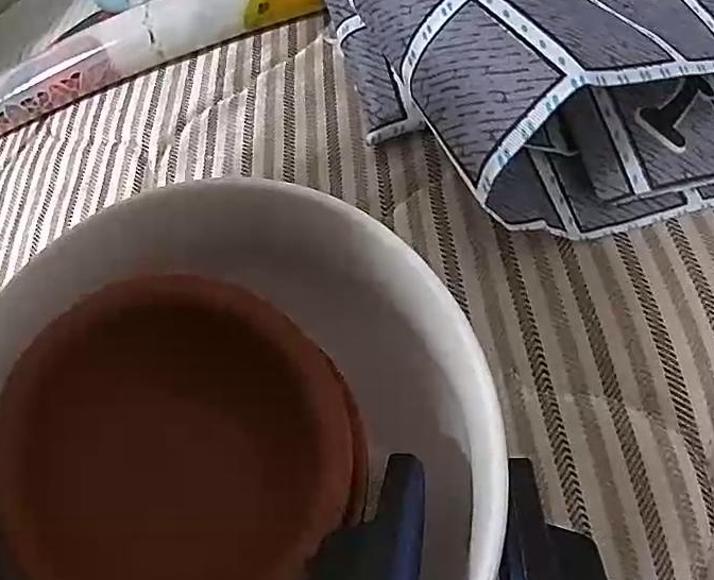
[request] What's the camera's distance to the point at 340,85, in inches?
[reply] 9.3 inches
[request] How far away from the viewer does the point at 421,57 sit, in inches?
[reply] 6.1 inches
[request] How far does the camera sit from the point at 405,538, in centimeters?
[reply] 9.0 centimeters
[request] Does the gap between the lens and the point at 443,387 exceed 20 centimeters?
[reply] no
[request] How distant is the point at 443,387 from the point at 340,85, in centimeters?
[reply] 15.8 centimeters
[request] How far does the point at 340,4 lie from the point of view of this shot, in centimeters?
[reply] 20.9 centimeters
